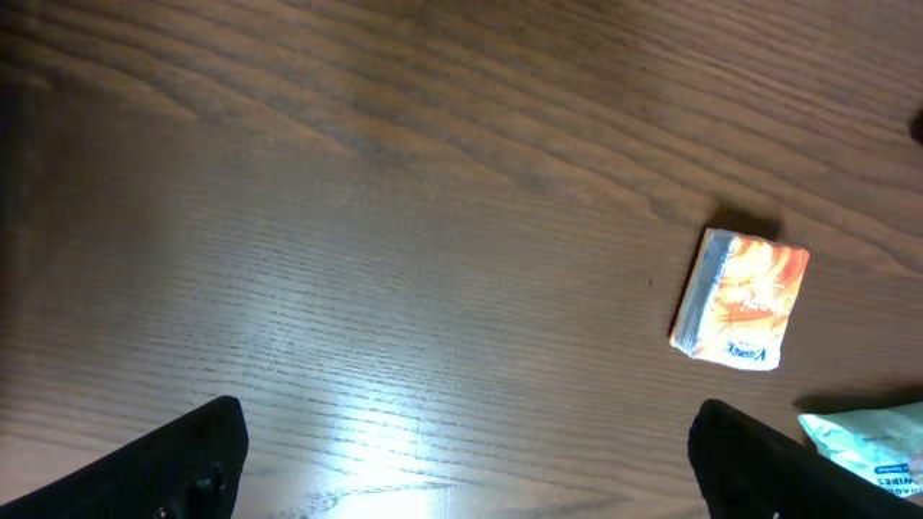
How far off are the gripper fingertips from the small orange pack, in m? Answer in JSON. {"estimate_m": 0.222}
